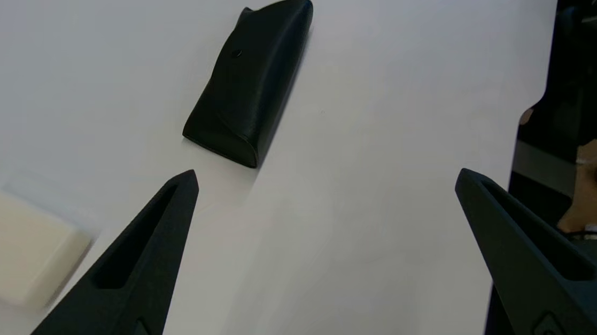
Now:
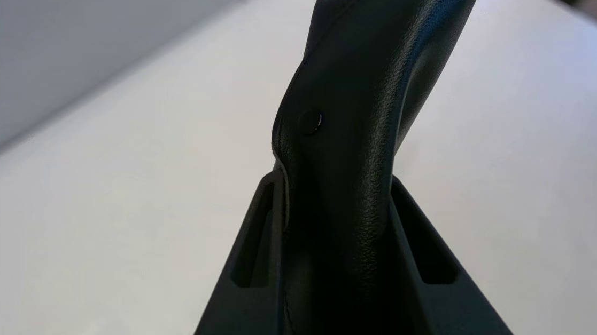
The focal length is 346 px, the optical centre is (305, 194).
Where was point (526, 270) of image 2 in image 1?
[388, 68]
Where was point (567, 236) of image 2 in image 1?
[423, 36]
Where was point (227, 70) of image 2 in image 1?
out of view
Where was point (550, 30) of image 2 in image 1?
out of view
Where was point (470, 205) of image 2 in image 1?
[333, 26]
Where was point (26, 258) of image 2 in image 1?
out of view
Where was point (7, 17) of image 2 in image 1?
out of view
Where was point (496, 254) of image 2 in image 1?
[361, 60]
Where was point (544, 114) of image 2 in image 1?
out of view
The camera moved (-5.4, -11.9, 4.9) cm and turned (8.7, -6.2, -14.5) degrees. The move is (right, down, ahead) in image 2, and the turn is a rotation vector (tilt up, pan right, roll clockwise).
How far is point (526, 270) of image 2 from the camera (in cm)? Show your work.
In image 1: (388, 68)
Lens distortion: small
With the camera's turn undone = (388, 68) rotated by (-8.7, 6.2, 14.5) degrees = (447, 150)
Shift in y = 150 − 270 = -120 px
Pixels from centre = 150 − 194 = -44 px
Depth = (focal length × move down − pixels from centre × move ahead) ÷ shift = (346 × (-11.9) − (-44) × 4.9) ÷ (-120) = (-4117.4 − (-215.6)) ÷ (-120) = -3901.8 ÷ (-120) = 32.5 cm
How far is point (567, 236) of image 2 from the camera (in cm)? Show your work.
In image 1: (423, 36)
Lens distortion: small
With the camera's turn undone = (423, 36) rotated by (-8.7, 6.2, 14.5) degrees = (489, 128)
Shift in y = 128 − 236 = -108 px
Pixels from centre = 128 − 194 = -66 px
Depth = (focal length × move down − pixels from centre × move ahead) ÷ shift = (346 × (-11.9) − (-66) × 4.9) ÷ (-108) = (-4117.4 − (-323.4)) ÷ (-108) = -3794 ÷ (-108) = 35.1 cm
